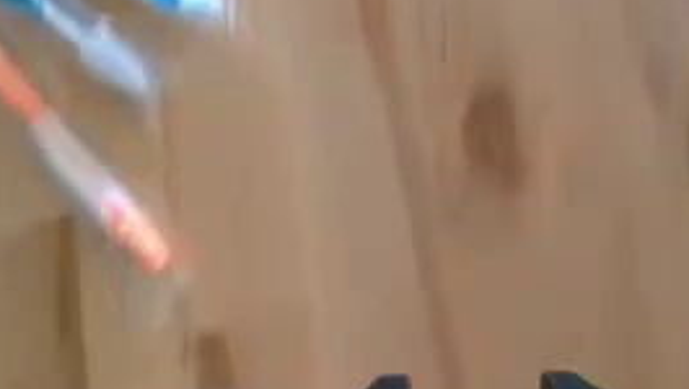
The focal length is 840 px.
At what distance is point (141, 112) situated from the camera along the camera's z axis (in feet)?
1.009

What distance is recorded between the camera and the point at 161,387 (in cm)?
27.4

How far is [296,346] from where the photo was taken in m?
0.257

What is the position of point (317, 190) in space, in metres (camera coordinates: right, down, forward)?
(-0.008, -0.001, 0.268)

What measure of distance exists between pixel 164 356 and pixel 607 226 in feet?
0.484

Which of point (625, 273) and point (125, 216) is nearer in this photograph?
point (625, 273)

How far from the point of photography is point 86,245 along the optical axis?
0.994 ft

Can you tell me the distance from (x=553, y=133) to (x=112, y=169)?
15.7 centimetres

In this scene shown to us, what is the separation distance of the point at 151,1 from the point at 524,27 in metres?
0.142

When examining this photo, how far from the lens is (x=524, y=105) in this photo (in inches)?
9.67

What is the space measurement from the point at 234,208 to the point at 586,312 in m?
0.120

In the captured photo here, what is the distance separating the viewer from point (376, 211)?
0.844 feet

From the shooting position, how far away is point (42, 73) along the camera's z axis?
13.06 inches

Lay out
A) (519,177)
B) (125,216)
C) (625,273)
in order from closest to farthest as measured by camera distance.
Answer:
1. (625,273)
2. (519,177)
3. (125,216)

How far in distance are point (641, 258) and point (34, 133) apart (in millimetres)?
225

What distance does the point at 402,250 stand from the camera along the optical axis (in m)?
0.250

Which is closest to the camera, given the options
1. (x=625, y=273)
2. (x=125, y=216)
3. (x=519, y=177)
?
(x=625, y=273)

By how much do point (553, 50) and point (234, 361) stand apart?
136 millimetres

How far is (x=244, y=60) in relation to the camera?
0.294 meters

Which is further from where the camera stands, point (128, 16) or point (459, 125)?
point (128, 16)

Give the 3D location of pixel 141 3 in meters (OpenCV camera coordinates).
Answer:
(-0.074, -0.069, 0.320)

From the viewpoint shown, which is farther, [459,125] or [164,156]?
[164,156]

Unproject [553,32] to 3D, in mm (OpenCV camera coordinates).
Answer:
(62, -48, 248)
